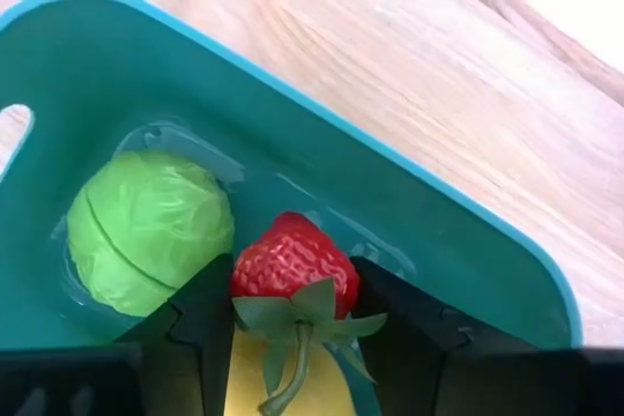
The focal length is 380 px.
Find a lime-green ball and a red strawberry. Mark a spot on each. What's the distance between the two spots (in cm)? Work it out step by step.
Lime-green ball: pixel (149, 247), depth ≈ 10.2 cm
Red strawberry: pixel (291, 266), depth ≈ 8.5 cm
Offset across the image ≈ 3.8 cm
Depth offset = 10.2 - 8.5 = 1.7 cm
Straight-line distance = sqrt(offset across the image^2 + depth offset^2) = sqrt(3.8^2 + 1.7^2) = 4.2 cm
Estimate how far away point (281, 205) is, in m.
0.138
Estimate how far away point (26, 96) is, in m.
0.096
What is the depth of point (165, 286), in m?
0.104
